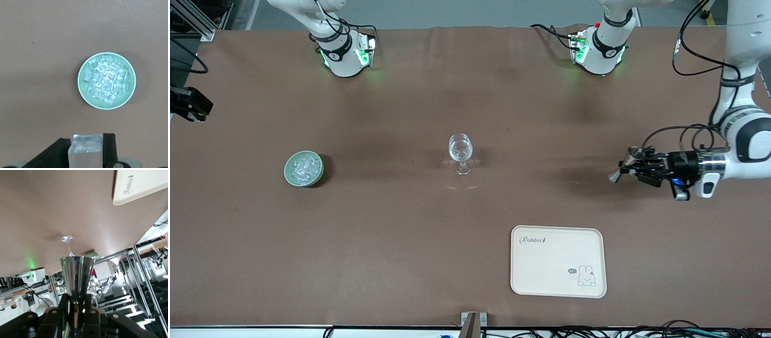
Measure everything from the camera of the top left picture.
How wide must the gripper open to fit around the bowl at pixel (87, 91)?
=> 135 mm.
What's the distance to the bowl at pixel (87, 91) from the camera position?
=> 597 mm.
